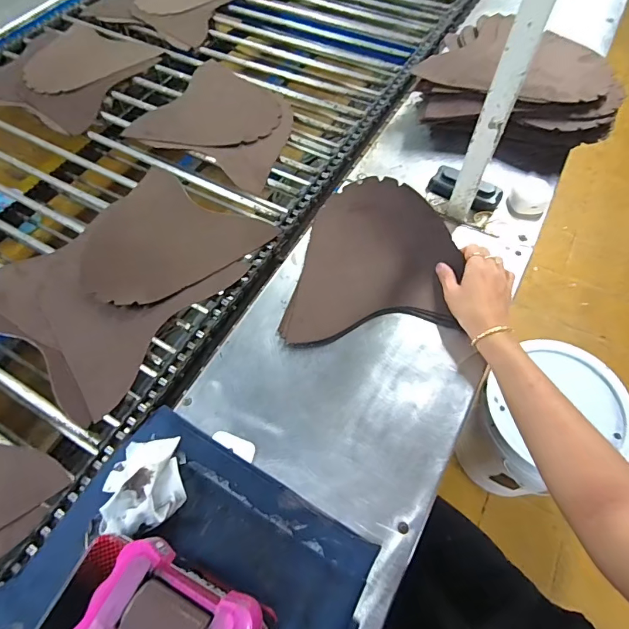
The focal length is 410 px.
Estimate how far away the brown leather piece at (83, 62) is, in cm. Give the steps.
Endpoints: (28, 87), (140, 42)
True size: about 26.1 cm
Size in pixels = sqrt((140 - 28)^2 + (87 - 42)^2) = 121 px
Depth = focal length * true size / size in pixels = 410 * 26.1 / 121 = 88.4 cm
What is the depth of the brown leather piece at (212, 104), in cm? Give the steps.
Endpoints: (125, 129), (279, 124)
True size: about 29.0 cm
Size in pixels = sqrt((279 - 125)^2 + (129 - 124)^2) = 154 px
Depth = focal length * true size / size in pixels = 410 * 29.0 / 154 = 77.2 cm
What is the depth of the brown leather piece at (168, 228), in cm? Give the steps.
Endpoints: (84, 286), (278, 229)
True size: about 30.5 cm
Size in pixels = sqrt((278 - 84)^2 + (286 - 229)^2) = 202 px
Depth = focal length * true size / size in pixels = 410 * 30.5 / 202 = 61.9 cm
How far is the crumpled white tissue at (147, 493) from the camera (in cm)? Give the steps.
Endpoints: (131, 441), (131, 536)
True size: about 9.6 cm
Size in pixels = 536 - 441 = 95 px
Depth = focal length * true size / size in pixels = 410 * 9.6 / 95 = 41.4 cm
